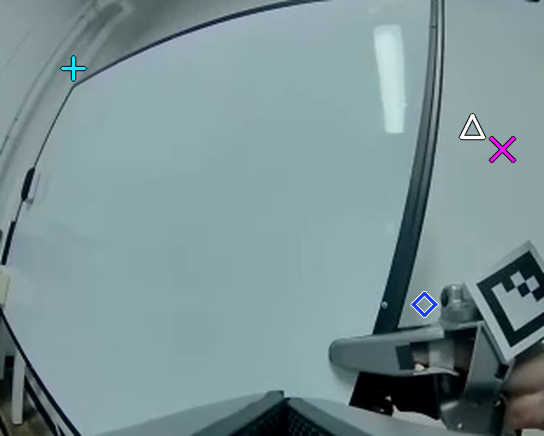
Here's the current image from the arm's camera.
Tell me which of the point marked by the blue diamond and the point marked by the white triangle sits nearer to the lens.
the point marked by the blue diamond
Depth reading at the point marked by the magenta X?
604 millimeters
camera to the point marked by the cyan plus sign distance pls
1764 millimeters
